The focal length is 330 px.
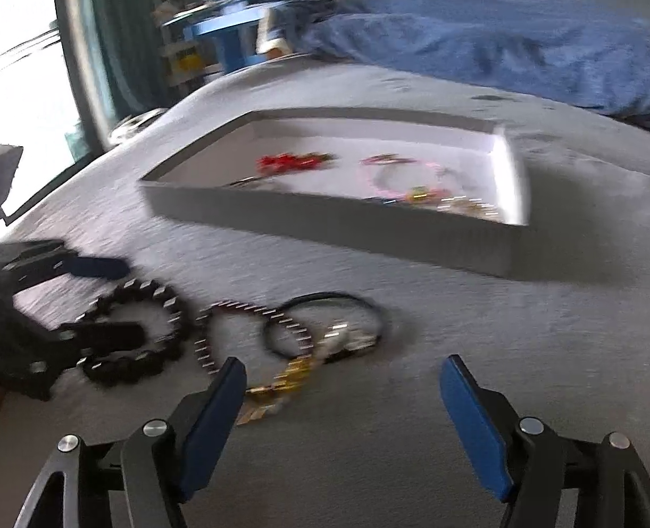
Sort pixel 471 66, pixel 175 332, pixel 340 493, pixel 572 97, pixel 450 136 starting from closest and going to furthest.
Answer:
pixel 340 493 → pixel 175 332 → pixel 450 136 → pixel 572 97 → pixel 471 66

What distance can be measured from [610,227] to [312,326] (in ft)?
0.846

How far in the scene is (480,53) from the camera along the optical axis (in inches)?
27.30

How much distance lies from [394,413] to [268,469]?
56mm

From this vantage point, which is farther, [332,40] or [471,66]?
[332,40]

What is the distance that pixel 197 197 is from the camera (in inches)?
8.81

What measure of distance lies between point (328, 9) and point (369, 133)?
1058mm

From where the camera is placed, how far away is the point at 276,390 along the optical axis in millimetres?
128

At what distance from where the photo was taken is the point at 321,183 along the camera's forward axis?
271 millimetres

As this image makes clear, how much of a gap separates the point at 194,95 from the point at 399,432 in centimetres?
76.5

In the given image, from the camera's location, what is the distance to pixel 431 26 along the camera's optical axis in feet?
2.451

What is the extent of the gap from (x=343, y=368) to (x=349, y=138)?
279 mm

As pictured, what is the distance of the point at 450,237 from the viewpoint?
0.548 ft

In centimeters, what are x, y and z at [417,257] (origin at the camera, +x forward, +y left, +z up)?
(18.6, -5.4, 0.4)

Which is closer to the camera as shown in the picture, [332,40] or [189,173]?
[189,173]

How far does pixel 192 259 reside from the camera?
0.705 feet

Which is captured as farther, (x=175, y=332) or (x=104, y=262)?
(x=104, y=262)

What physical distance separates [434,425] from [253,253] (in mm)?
150

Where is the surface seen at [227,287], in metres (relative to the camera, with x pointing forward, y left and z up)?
(0.190, 0.058, -0.014)

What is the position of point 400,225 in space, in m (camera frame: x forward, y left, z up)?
(0.175, -0.041, 0.021)

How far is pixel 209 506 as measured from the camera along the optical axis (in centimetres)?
9.4

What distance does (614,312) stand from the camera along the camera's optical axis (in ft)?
0.449

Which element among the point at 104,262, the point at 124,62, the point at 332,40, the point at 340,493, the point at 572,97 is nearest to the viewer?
the point at 340,493
